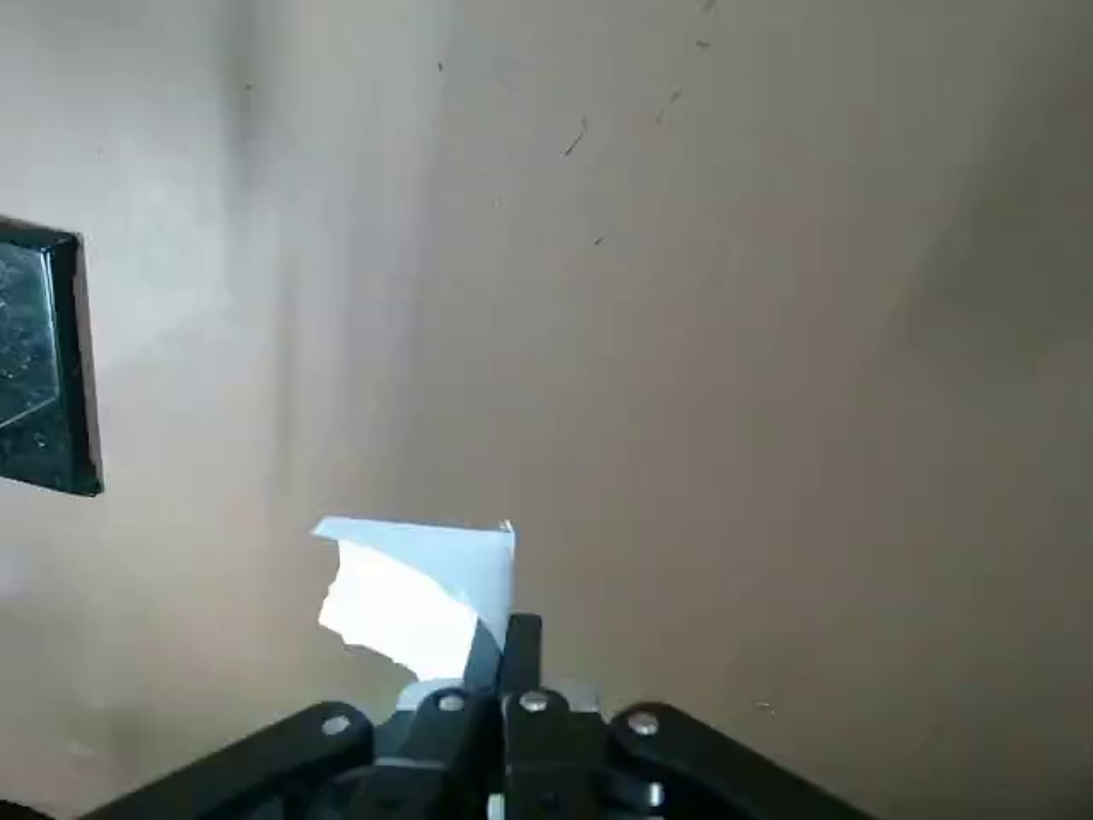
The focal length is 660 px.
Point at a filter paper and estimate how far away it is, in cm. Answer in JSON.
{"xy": [420, 590], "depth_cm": 17.6}
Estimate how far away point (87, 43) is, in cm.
38.1
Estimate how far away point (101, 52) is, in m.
0.382
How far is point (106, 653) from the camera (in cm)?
60.5
